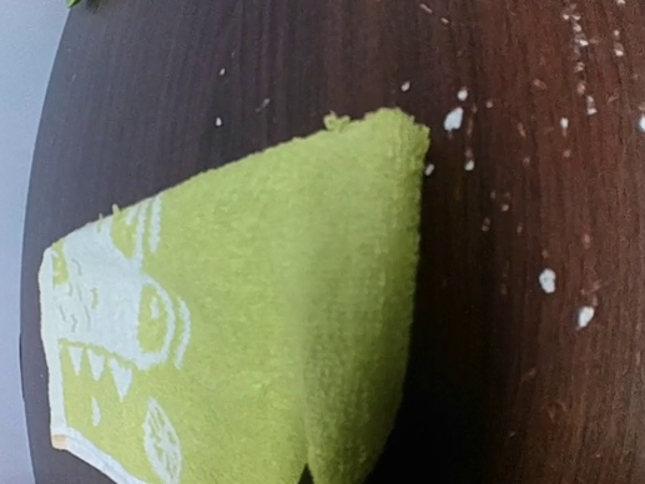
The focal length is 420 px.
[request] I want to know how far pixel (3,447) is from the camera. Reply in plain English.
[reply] Maybe 372 millimeters.
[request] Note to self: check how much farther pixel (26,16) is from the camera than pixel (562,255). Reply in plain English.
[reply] 340 millimeters.
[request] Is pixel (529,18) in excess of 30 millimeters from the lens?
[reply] Yes.
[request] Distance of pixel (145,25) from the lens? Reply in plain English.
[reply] The camera is 218 millimeters from pixel (145,25).
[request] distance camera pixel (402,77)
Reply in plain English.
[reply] Somewhere near 97 millimeters.
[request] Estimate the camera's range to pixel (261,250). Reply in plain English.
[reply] Looks like 102 millimeters.
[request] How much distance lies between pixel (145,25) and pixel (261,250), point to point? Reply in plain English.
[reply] About 200 millimeters.
